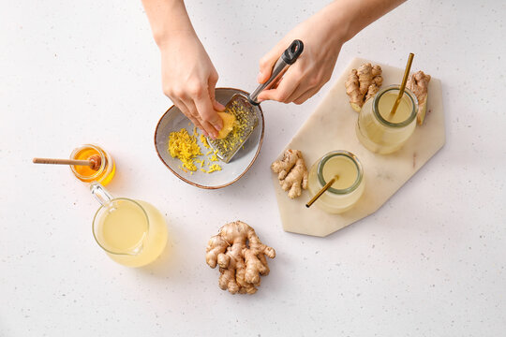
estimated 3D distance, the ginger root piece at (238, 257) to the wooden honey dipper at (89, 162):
0.290 metres.
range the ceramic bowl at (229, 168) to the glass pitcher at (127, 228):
0.194 metres.
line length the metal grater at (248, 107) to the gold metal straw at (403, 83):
0.249 metres.
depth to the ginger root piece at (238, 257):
1.113 metres.
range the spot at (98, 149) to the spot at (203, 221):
0.212 metres.
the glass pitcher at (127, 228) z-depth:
1.096 metres.
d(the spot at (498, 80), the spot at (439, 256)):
0.318 metres.
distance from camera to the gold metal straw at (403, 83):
1.019 metres.
